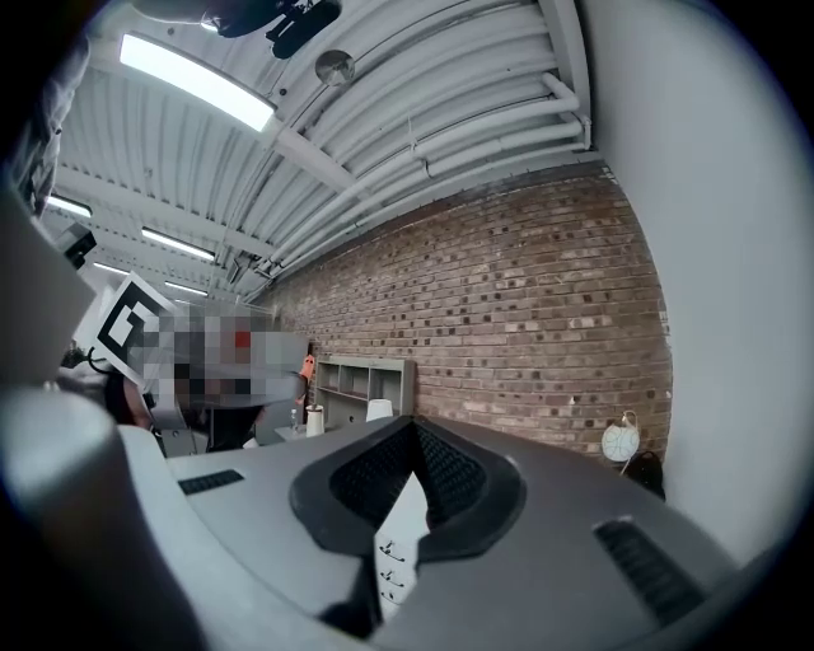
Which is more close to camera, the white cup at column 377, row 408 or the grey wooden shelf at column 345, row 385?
white cup
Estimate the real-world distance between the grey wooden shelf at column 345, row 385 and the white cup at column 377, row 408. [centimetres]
55.6
